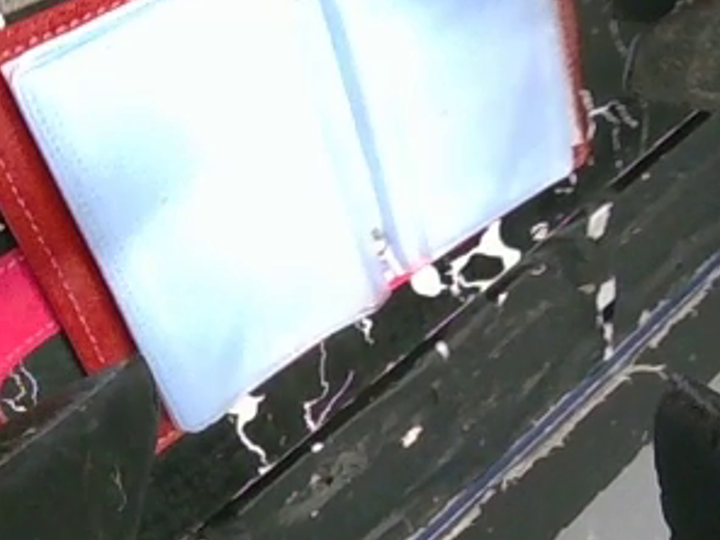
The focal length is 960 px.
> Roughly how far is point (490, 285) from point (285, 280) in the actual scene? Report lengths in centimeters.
Best guess: 8.5 cm.
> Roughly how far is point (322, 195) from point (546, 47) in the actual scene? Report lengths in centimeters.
Best guess: 7.9 cm.
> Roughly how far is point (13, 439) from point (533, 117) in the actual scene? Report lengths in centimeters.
Best guess: 18.8 cm.
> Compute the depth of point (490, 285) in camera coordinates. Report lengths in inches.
11.5 in.
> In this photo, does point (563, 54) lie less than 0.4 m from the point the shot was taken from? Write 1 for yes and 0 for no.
1
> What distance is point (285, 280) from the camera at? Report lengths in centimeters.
Depth: 23.1 cm.
